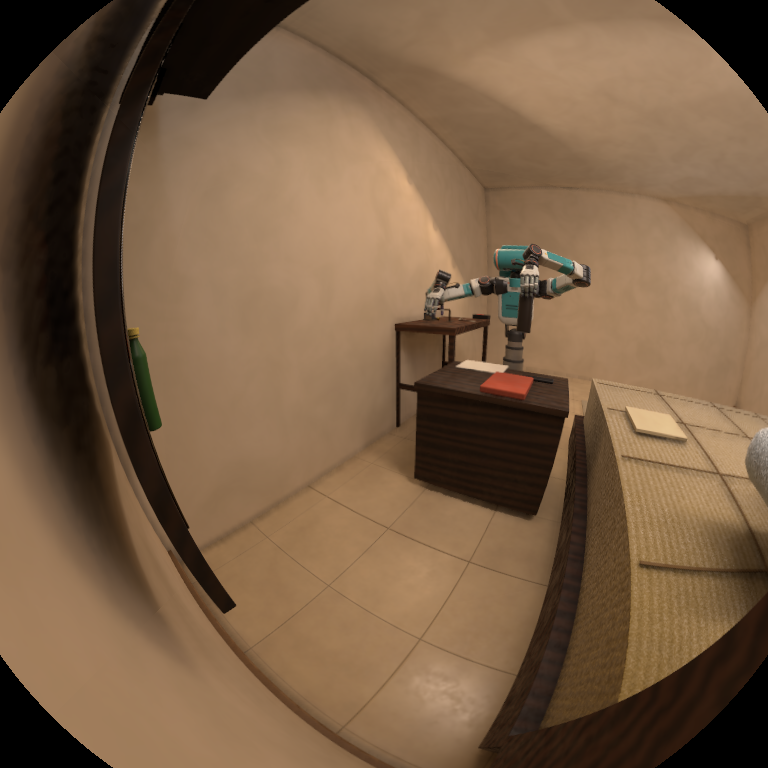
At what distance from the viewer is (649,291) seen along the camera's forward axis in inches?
94.27

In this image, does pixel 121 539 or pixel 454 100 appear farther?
pixel 454 100

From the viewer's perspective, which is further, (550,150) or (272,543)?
(550,150)

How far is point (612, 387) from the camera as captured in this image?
128.3 cm

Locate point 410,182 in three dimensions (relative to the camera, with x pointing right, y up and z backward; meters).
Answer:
(0.205, 1.561, -1.806)

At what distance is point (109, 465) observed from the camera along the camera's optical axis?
0.409m

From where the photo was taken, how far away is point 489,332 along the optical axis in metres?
3.950

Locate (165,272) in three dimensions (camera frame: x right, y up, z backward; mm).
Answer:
(-757, 386, -723)

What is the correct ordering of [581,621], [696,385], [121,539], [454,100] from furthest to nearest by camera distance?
[696,385]
[454,100]
[581,621]
[121,539]

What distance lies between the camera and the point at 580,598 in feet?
1.585

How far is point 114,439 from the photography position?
64.5 centimetres

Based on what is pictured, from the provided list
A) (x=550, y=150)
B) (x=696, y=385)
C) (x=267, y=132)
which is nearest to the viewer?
(x=267, y=132)

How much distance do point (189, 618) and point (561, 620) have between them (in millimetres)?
876

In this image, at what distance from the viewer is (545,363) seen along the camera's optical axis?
356.7cm

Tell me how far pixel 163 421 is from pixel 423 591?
114.2cm

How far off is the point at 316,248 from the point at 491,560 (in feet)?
5.355

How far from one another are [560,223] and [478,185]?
123.9 cm

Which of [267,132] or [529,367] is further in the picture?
[529,367]

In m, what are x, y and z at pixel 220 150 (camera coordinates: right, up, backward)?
(-0.651, 0.930, -0.720)

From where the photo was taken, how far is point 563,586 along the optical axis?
0.553m

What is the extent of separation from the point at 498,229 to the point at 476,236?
604 millimetres

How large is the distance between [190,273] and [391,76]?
1.940 metres

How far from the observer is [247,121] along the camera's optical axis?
2.449 ft
